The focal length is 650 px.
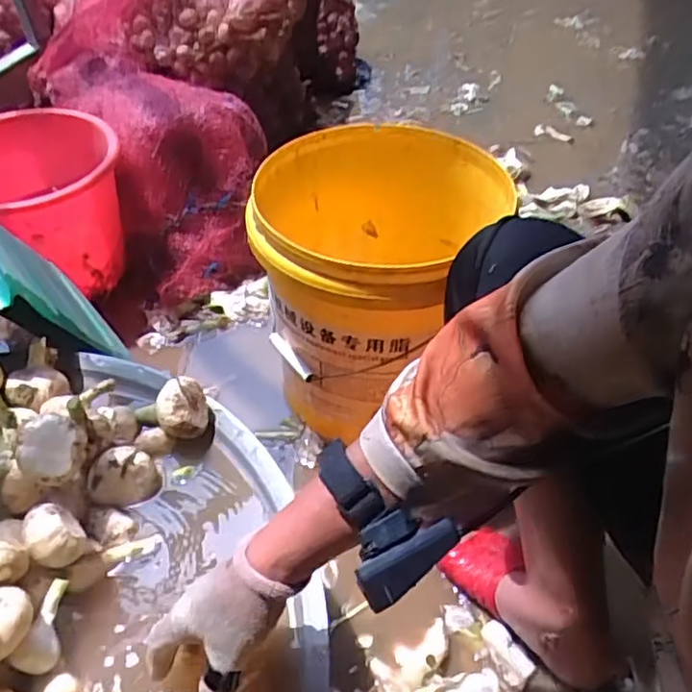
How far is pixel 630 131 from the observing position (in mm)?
1442

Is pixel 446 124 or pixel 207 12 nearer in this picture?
pixel 207 12

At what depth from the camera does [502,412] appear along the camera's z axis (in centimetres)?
40.1

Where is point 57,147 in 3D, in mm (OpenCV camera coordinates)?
(-466, -320, 1055)

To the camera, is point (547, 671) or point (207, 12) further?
point (207, 12)

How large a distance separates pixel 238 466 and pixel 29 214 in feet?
1.697

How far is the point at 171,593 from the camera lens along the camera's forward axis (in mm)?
581

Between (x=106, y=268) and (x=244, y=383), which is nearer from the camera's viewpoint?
(x=244, y=383)

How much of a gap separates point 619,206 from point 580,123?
369 mm

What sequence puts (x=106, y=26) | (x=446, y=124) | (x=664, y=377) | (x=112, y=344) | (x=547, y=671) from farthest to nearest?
1. (x=446, y=124)
2. (x=106, y=26)
3. (x=112, y=344)
4. (x=547, y=671)
5. (x=664, y=377)

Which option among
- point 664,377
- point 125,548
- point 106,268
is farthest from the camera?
point 106,268

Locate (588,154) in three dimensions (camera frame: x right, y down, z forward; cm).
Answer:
(54.8, -43.3, 147.5)

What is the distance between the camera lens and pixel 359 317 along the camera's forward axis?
67.8cm

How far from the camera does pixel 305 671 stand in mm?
516

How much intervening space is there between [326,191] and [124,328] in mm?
484

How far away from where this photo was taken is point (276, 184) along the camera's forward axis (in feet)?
2.716

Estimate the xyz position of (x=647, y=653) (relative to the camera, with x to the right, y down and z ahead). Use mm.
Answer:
(309, 315, 671)

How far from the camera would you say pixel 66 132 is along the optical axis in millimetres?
1037

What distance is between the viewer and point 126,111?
3.482 feet

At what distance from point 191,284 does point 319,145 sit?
36.7 centimetres

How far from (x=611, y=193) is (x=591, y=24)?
26.55 inches

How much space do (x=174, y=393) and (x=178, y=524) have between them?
4.95 inches

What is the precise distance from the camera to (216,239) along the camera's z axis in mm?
1098
